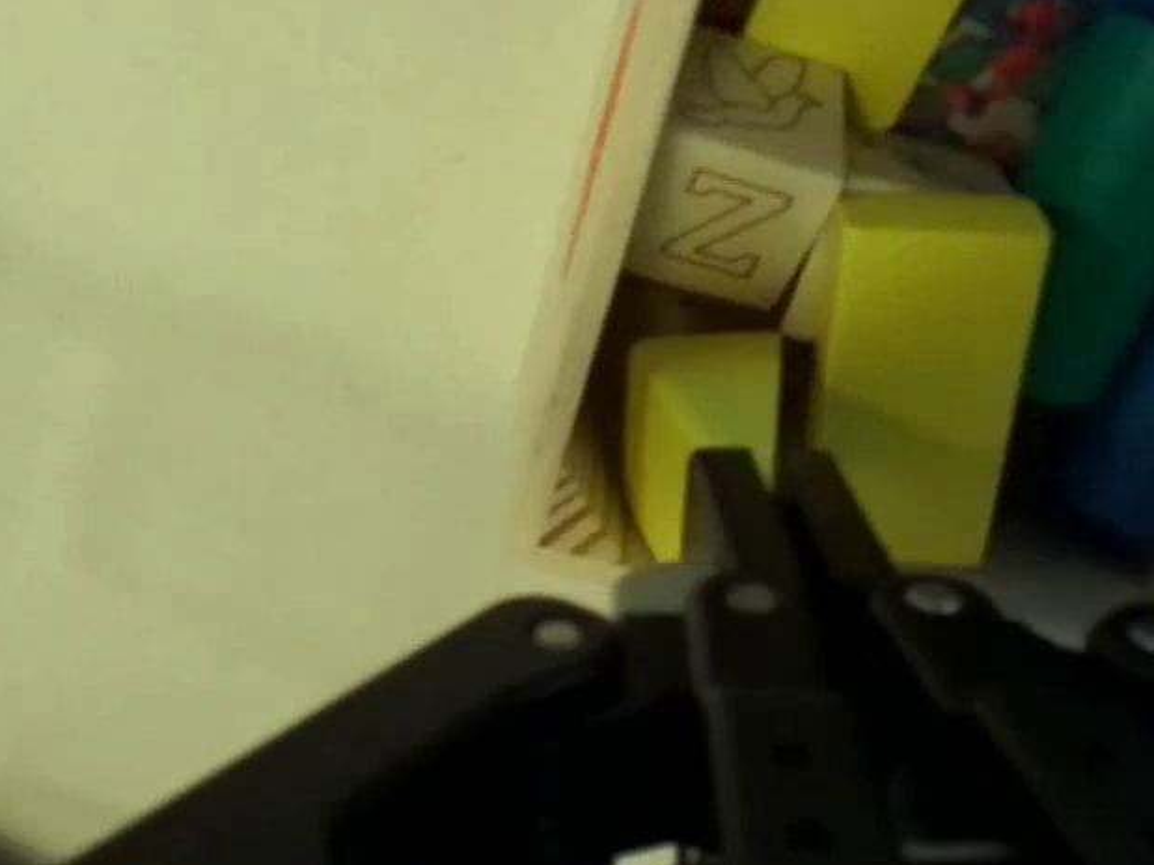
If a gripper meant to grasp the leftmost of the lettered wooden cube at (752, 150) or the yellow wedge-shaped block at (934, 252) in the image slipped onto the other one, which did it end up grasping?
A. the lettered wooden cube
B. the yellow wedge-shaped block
B
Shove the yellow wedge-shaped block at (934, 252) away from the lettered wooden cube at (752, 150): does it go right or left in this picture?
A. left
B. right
B
